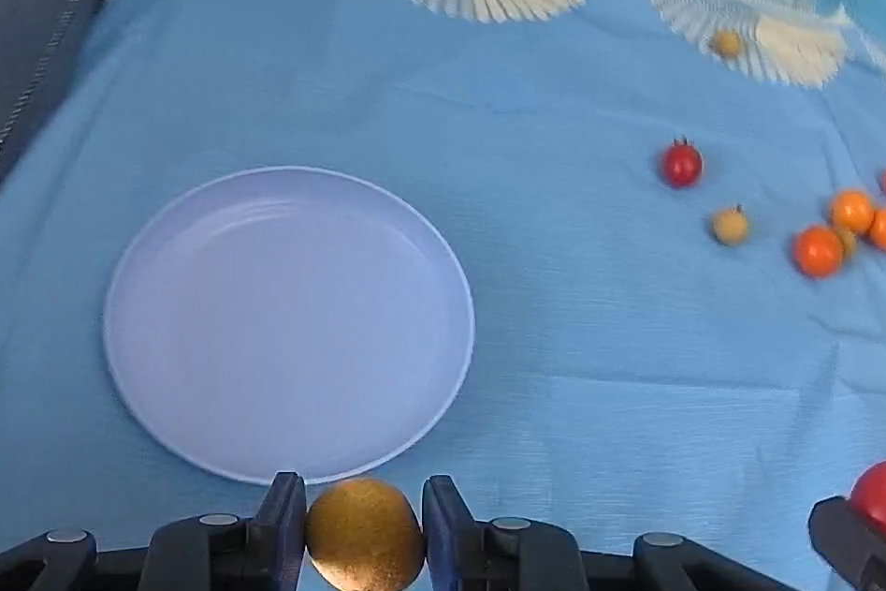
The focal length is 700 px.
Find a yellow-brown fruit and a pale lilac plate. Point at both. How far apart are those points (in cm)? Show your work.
Yellow-brown fruit: at (364, 537), depth ≈ 12.5 cm
Pale lilac plate: at (288, 318), depth ≈ 36.7 cm
Gap across the image ≈ 5.9 cm
Depth gap = 36.7 − 12.5 = 24.2 cm
Distance = √(gap across the image² + depth gap²) = √(5.9² + 24.2²) = 24.9 cm
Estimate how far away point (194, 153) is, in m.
0.421
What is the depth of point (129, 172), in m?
0.404
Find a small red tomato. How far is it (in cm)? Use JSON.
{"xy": [681, 161], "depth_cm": 44.1}
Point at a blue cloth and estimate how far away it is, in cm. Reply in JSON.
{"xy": [574, 352], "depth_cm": 37.8}
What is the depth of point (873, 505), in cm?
15.6
